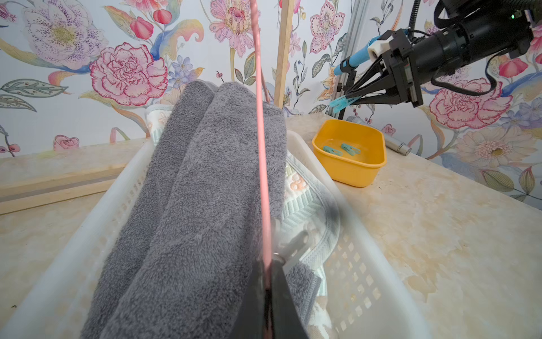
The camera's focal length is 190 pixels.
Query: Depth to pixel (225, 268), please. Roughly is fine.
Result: 14 cm
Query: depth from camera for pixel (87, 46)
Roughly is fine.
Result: 40 cm
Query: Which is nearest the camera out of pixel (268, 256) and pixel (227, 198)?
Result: pixel (268, 256)
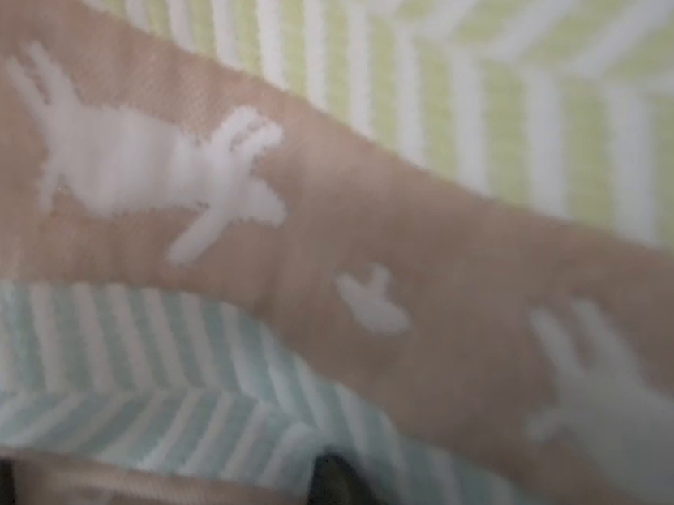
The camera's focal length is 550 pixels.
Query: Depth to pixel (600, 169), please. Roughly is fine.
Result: 7 cm
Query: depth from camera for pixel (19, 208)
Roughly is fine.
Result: 7 cm
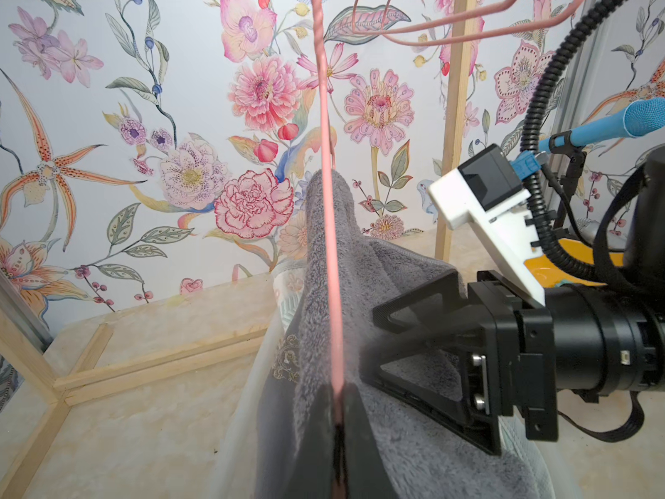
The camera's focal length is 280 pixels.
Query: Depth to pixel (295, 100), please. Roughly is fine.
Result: 50 cm
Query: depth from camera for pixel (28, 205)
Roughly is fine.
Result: 46 cm
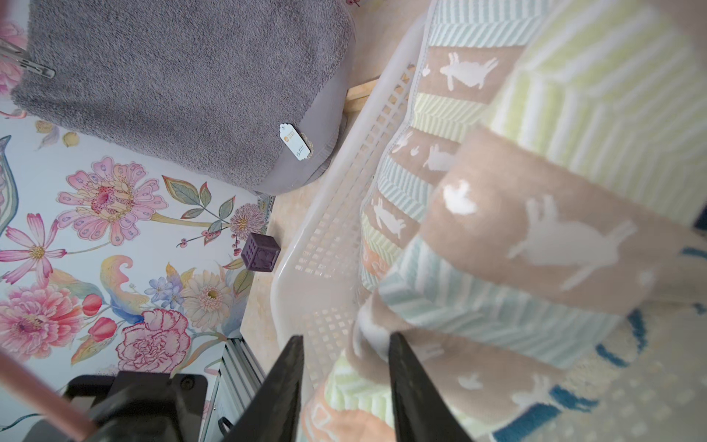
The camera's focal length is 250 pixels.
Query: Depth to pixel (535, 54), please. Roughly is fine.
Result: 6 cm
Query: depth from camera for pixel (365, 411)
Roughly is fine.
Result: 12 cm
